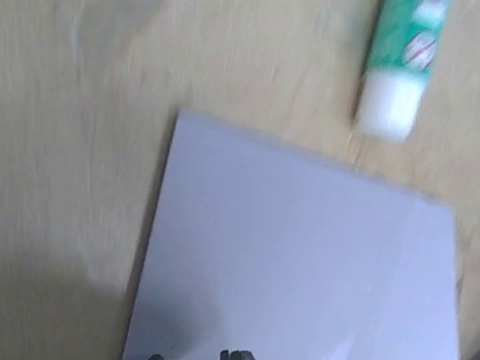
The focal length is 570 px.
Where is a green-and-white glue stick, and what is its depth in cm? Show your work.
Location: (387, 87)
Opposite edges: (376, 26), (437, 43)
Span in the image = √((437 − 376)² + (43 − 26)²) = 63 px
Actual span ≈ 1.9 cm
Distance from the camera = focal length × actual span / span in the image = 570 × 1.9 / 63 = 17.2 cm
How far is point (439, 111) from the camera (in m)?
0.213
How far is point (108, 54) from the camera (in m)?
0.129
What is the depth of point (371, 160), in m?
0.195
